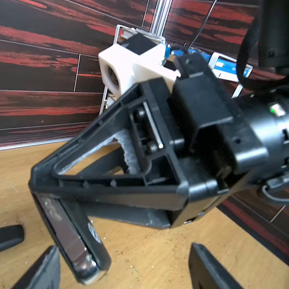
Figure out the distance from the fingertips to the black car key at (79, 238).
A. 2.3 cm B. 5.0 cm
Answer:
A
